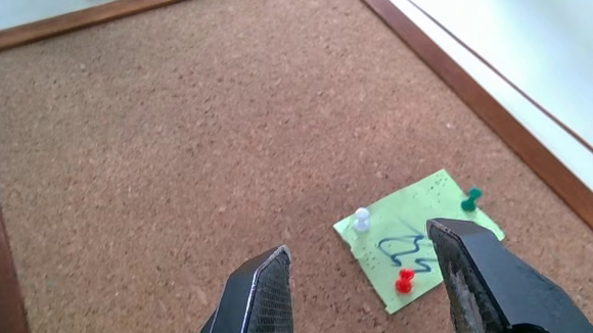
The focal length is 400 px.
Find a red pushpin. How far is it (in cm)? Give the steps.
Location: (404, 284)
Endpoints: (402, 294), (406, 269)
Size in pixels = √((406 - 402)² + (294 - 269)²) = 25 px
Real size ≈ 1.2 cm
Distance from the camera = focal length · real size / size in pixels = 400 · 1.2 / 25 = 19.2 cm
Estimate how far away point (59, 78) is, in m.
0.241
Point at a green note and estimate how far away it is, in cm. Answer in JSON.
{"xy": [418, 238], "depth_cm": 20.4}
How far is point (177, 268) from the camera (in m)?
0.188
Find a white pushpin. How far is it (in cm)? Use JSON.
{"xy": [362, 219], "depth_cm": 20.3}
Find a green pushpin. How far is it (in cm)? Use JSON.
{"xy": [471, 199], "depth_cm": 21.3}
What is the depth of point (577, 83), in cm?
28.2
